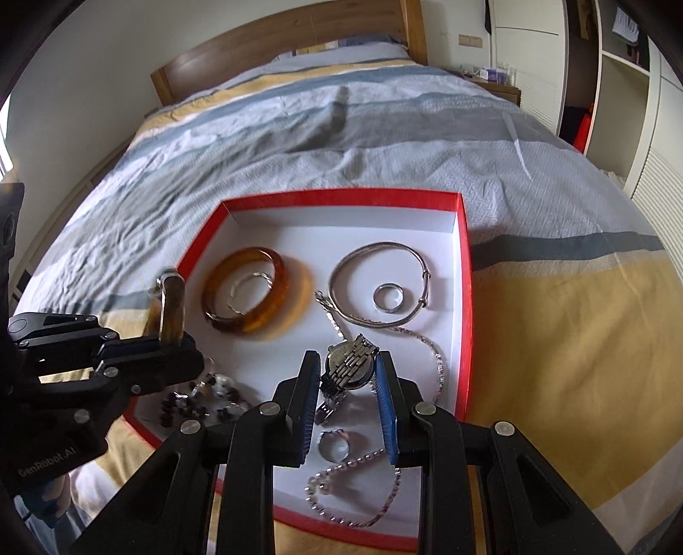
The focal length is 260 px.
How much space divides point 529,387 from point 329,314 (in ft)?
0.430

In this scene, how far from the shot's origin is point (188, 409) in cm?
14.1

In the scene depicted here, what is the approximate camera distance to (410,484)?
10.6 centimetres

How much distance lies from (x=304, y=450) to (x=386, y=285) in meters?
0.122

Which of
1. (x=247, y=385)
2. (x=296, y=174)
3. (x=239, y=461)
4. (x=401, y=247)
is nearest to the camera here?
(x=239, y=461)

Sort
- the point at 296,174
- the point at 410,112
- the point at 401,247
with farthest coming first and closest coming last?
the point at 410,112 > the point at 296,174 > the point at 401,247

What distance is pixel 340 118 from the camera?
373 mm

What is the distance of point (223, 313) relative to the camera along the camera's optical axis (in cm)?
18.5

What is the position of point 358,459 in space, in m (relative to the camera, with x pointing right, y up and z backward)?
(0.006, -0.089, -0.119)

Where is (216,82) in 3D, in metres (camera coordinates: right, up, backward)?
(-0.865, 1.379, -1.158)

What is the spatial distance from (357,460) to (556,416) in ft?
0.369

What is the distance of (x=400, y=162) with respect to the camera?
250mm

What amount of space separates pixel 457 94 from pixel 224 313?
23.07 inches

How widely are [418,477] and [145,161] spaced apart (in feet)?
3.477

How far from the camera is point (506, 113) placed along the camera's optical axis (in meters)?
0.313

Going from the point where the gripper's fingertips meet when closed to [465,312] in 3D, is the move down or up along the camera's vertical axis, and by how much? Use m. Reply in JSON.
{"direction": "up", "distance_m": 0.026}

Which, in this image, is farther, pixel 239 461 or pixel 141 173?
pixel 141 173

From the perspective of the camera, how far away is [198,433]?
0.062m

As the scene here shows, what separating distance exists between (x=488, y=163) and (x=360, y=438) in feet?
0.922

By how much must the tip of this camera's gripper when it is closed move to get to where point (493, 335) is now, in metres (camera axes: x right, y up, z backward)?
(0.082, 0.011, -0.004)

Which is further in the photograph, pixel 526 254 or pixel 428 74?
pixel 428 74

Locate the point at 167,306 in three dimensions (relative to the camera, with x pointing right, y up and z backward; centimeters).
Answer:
(-8.8, -0.7, -10.7)

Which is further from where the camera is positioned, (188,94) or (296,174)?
(188,94)

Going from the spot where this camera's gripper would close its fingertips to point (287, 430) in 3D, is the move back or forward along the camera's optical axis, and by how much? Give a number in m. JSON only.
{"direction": "back", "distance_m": 0.057}

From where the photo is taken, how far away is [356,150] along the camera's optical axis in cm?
28.2

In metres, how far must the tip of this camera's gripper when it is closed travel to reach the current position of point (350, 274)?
0.074

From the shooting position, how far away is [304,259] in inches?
7.90
